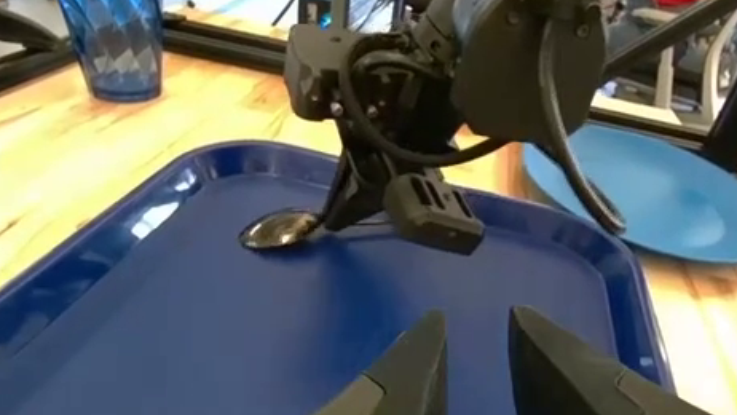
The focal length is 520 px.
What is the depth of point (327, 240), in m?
0.369
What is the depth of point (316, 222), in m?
0.366
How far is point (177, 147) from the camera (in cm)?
44.0
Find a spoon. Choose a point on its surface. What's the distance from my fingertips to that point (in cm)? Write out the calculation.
Where the fingertips would meet: at (475, 331), depth: about 11.0 cm
Spoon: at (276, 232), depth: about 35.2 cm
Forward = object depth - fingertip depth = 35.2 - 11.0 = 24.2 cm
Right of the fingertips: about -11.3 cm
Down from the fingertips: about -2.5 cm
Total distance = sqrt(forward^2 + right^2 + down^2) = sqrt(24.2^2 + (-11.3)^2 + (-2.5)^2) = 26.8 cm
